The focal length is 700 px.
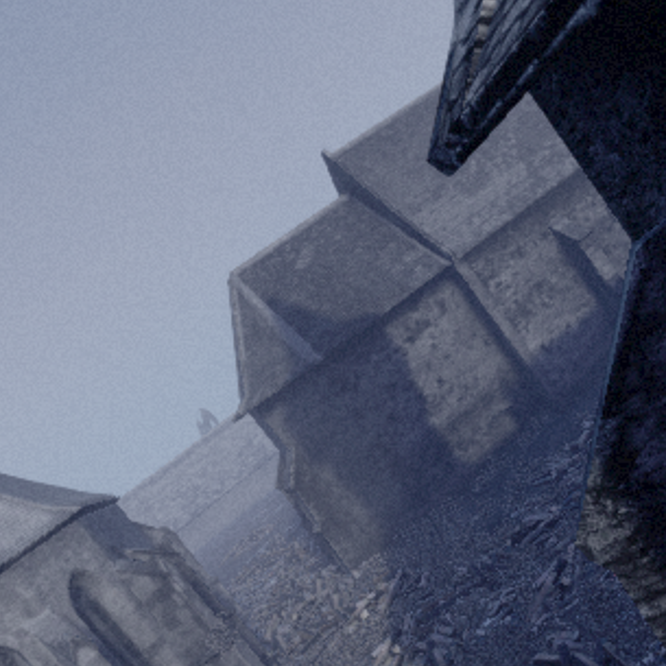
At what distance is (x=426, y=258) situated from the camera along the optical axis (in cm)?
2605

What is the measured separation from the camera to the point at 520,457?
2260 centimetres

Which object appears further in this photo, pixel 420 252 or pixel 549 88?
pixel 420 252

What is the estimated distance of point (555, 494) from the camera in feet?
59.0

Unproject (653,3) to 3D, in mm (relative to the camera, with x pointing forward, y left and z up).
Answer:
(2888, -1312, 1317)

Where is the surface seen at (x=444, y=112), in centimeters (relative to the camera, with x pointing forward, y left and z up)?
(348, -55, 104)

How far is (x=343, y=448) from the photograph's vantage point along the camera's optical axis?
25.0 metres

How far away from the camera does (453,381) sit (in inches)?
998

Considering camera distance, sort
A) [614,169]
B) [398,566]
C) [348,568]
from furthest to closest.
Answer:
[348,568]
[398,566]
[614,169]

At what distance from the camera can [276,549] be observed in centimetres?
4092

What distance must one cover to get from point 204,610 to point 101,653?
2.84 m

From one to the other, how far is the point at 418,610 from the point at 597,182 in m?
16.3

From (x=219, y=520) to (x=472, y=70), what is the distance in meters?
73.0

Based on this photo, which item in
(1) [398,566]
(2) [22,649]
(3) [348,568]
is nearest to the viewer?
(2) [22,649]

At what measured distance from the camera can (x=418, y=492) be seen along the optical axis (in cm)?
2429

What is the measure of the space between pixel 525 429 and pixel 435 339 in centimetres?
500

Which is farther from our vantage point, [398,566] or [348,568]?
[348,568]

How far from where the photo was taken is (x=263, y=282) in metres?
27.3

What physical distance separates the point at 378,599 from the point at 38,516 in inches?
374

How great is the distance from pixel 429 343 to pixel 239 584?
19.7m

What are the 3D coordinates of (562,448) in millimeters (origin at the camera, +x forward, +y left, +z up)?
(20415, -7012, -3582)

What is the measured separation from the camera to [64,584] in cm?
1766

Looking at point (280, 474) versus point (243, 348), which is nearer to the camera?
point (243, 348)
